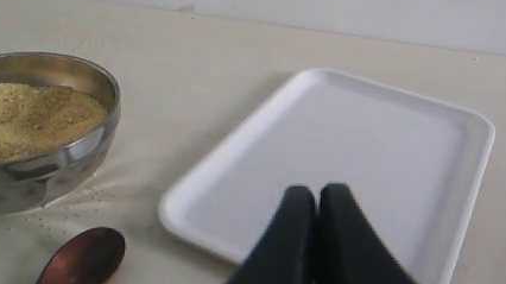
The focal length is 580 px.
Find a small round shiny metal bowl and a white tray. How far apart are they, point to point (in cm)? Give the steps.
Small round shiny metal bowl: pixel (27, 183), depth: about 35.3 cm
White tray: pixel (410, 153), depth: about 49.1 cm
Gap across the image: about 25.0 cm
Depth gap = 49.1 - 35.3 = 13.8 cm
Total distance = sqrt(gap across the image^2 + depth gap^2) = sqrt(25.0^2 + 13.8^2) = 28.6 cm
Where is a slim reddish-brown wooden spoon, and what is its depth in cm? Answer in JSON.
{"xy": [88, 260], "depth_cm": 35.2}
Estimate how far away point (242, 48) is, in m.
0.64
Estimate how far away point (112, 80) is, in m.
0.42
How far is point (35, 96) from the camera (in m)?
0.44
